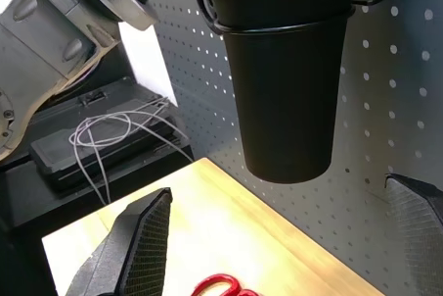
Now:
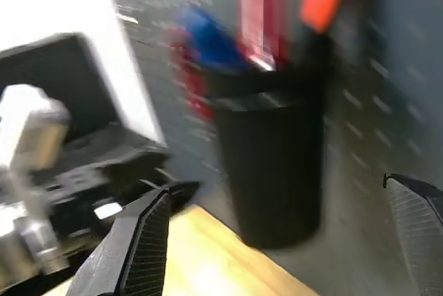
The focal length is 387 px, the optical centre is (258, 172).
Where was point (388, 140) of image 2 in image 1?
[398, 84]
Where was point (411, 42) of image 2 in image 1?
out of view
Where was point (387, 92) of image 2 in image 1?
[401, 33]
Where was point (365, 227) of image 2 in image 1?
[369, 175]
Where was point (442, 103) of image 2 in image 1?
out of view
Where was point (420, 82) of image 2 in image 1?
[435, 22]
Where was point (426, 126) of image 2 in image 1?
[437, 69]
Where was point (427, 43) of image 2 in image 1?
out of view
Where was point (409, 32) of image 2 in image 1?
out of view
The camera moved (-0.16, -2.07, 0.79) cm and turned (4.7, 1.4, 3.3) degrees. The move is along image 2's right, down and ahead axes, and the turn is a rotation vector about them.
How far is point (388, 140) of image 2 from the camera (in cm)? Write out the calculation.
Same point in image 1: (398, 84)
Lens distortion: small
Without the rotation = (398, 84) rotated by (-4.7, -1.4, -3.3) degrees = (381, 110)
Disparity in y = 110 - 140 = -30 px
Pixels from centre = 110 - 172 = -62 px
Depth = (focal length * move down - pixels from centre * move ahead) / disparity = (387 * (-2.07) - (-62) * 0.79) / (-30) = (-801.09 - (-48.98)) / (-30) = -752.11 / (-30) = 25.1 cm
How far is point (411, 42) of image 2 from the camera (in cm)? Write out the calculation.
Same point in image 1: out of view, so can't triangulate
Depth: about 20.4 cm
